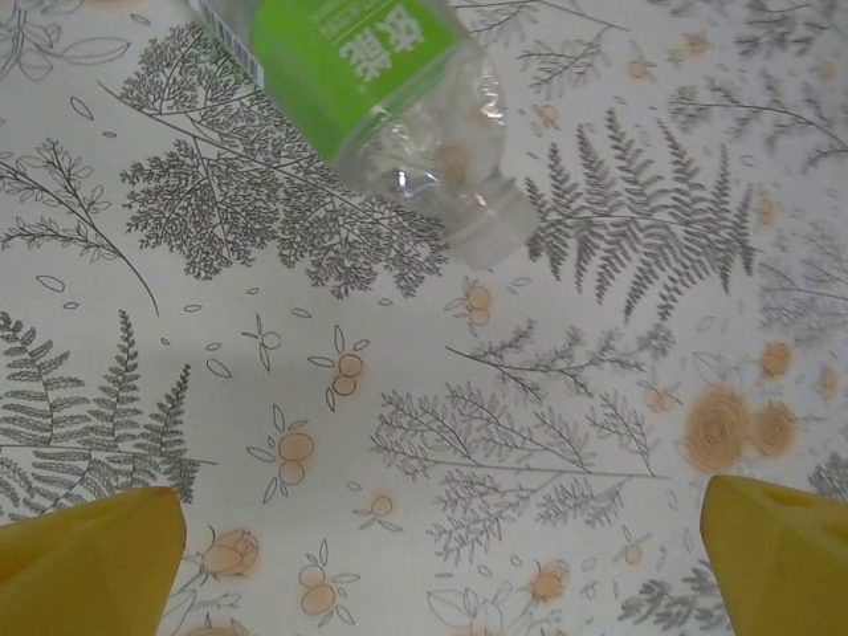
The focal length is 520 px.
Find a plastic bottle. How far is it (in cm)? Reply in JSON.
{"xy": [384, 82], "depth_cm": 15.0}
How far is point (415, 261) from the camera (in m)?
0.212
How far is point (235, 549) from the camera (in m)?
0.189
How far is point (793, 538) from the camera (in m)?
0.070
